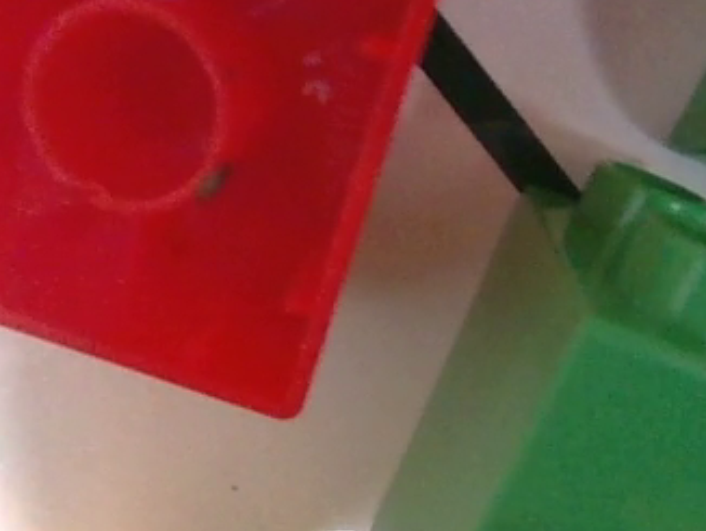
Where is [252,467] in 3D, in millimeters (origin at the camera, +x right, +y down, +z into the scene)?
(-10, 20, 82)

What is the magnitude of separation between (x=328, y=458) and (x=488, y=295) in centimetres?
2.3

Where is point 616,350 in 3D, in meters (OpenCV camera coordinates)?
(0.014, 0.005, 0.046)

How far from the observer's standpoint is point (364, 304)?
76 millimetres

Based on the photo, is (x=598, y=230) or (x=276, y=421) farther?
(x=276, y=421)

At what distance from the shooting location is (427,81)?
0.07m

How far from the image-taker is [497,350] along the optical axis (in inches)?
2.42

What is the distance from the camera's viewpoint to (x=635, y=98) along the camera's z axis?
6.8 centimetres

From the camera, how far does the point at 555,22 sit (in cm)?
6.7

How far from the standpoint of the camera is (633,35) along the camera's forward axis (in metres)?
0.07

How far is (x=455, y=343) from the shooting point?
0.08m

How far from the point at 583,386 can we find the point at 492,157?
0.094ft

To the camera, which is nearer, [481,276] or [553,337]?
[553,337]

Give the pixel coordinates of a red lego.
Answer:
(16, 76)

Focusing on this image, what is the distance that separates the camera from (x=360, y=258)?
0.244 feet

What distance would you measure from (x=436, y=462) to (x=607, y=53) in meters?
0.03

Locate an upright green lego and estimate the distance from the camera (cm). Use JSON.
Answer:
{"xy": [598, 510], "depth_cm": 4.9}
